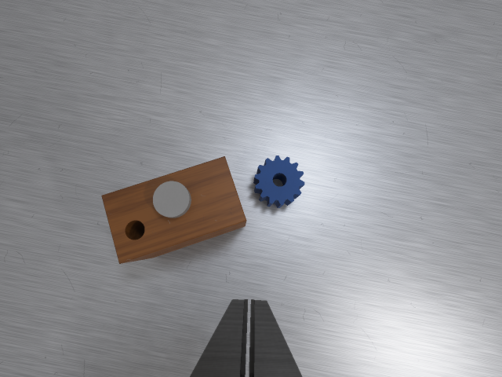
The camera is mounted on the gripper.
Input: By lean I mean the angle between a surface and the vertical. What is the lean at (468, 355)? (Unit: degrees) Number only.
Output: 90
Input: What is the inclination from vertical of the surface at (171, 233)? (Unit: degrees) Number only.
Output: 90
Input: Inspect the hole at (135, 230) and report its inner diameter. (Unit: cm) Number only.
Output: 1
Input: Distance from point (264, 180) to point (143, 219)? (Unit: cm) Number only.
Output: 9
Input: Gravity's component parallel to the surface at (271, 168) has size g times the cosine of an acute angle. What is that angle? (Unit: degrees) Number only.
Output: 90
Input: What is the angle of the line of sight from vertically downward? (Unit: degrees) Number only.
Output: 10
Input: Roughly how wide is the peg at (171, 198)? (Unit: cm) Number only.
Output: 2
